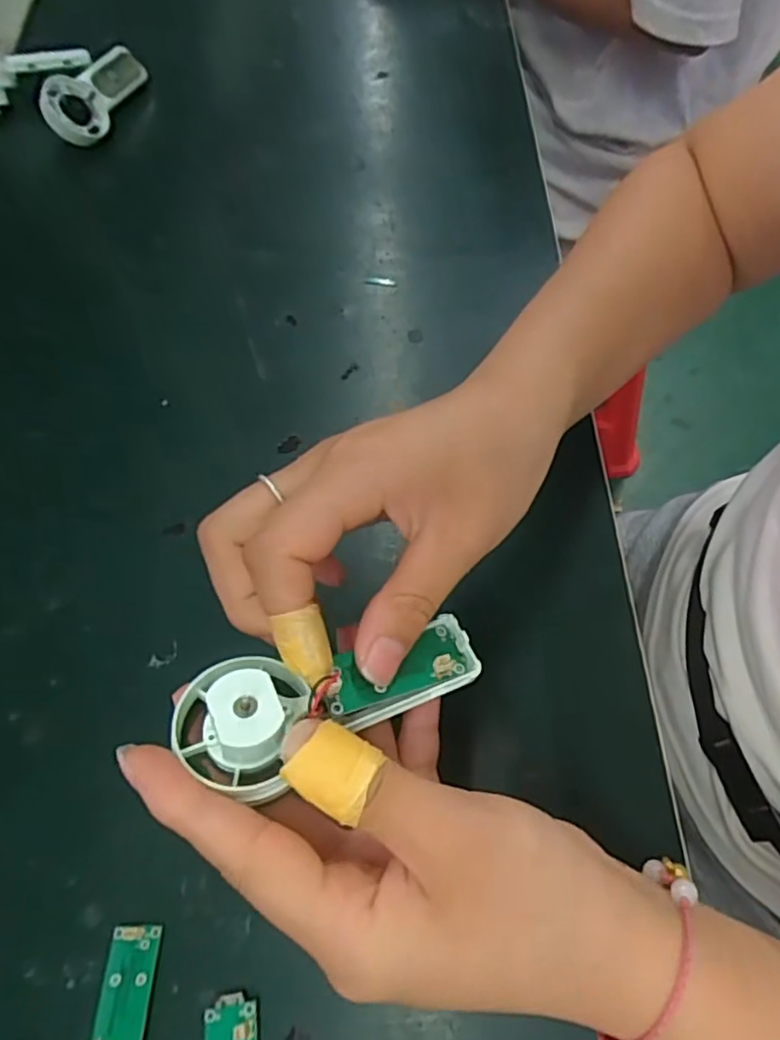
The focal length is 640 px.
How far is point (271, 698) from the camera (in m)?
0.181
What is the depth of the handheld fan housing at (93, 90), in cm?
45.6
